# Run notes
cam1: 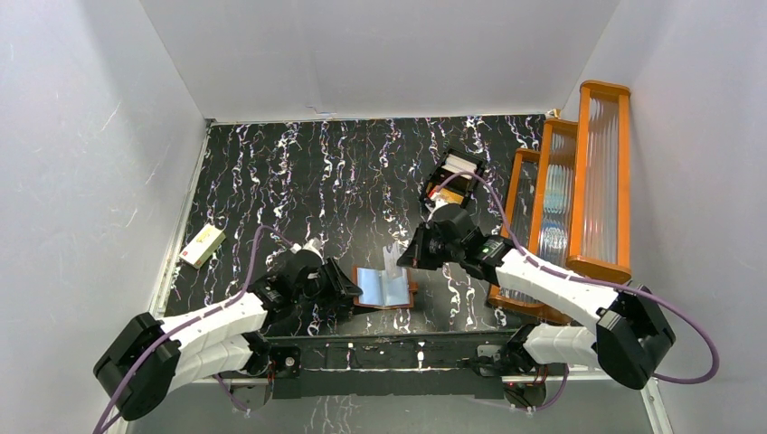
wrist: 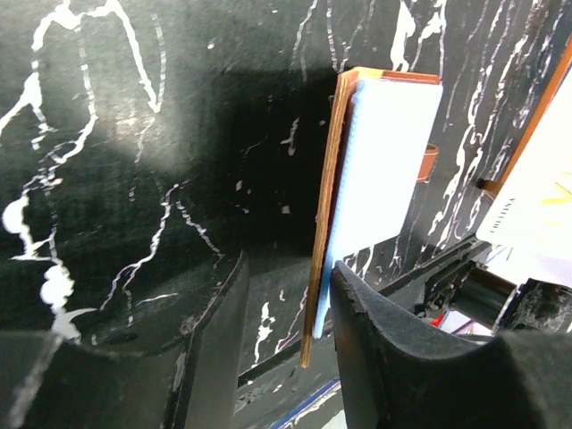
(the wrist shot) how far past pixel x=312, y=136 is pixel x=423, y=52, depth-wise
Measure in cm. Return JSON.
{"result_cm": 3.9}
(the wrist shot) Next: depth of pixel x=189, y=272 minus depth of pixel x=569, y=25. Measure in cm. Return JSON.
{"result_cm": -24.8}
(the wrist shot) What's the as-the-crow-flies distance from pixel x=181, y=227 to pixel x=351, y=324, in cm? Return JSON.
{"result_cm": 7.6}
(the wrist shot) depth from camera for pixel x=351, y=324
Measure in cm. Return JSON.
{"result_cm": 9.1}
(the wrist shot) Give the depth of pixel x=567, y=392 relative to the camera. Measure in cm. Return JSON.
{"result_cm": 3.0}
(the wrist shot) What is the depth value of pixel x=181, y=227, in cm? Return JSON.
{"result_cm": 14.1}
